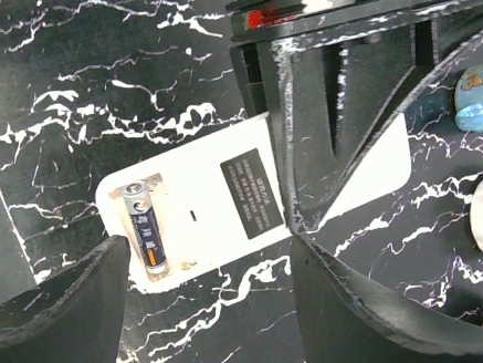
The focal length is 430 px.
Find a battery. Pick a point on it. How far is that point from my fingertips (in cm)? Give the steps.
Where the fingertips would meet: at (211, 247), depth ≈ 14.9 cm
Battery: at (137, 199), depth ≈ 16.9 cm
Forward = object depth − fingertip depth = 16.9 − 14.9 = 2.0 cm
Right of the fingertips ≈ -2.9 cm
Down from the fingertips ≈ -1.6 cm
Straight-line distance = √(forward² + right² + down²) = √(2.0² + (-2.9)² + (-1.6)²) = 3.9 cm
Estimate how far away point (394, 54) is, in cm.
16.1
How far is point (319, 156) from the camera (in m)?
0.171
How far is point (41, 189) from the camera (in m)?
0.357
